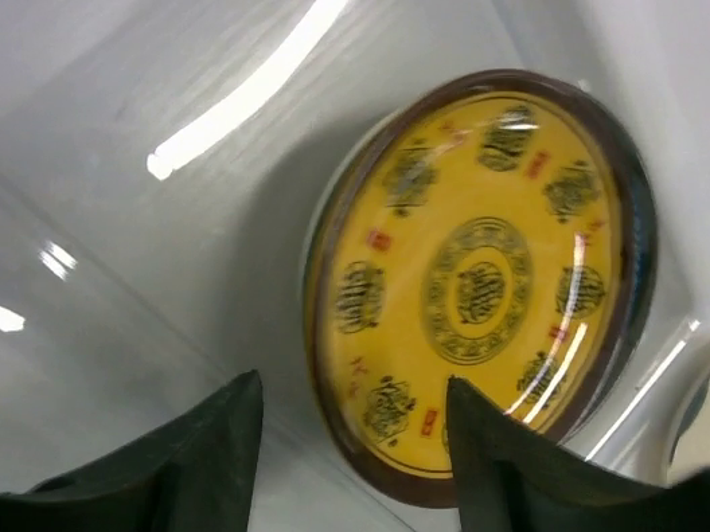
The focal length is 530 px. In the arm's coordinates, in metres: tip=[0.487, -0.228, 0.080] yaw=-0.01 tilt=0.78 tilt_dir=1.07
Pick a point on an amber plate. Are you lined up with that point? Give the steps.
Amber plate: pixel (484, 282)
Going straight down, the gripper lands at: (331, 368)
Error right in the image ≈ 0.066 m
Error up in the image ≈ 0.023 m
Image right, in the arm's axes = (cos(yaw), sin(yaw)) = (cos(-0.01), sin(-0.01)) = (1.000, -0.010)
Image up, in the arm's axes = (-sin(yaw), cos(yaw)) = (0.010, 1.000)
Move = error right × image right + error up × image up = 0.066 × (1.000, -0.010) + 0.023 × (0.010, 1.000) = (0.066, 0.022) m
New position = tip + move = (0.487, -0.228) + (0.066, 0.022) = (0.553, -0.206) m
Length of the move = √(0.066² + 0.022²) = 0.070 m
Lined up (within 0.02 m)? 0.070 ≥ 0.02, so no
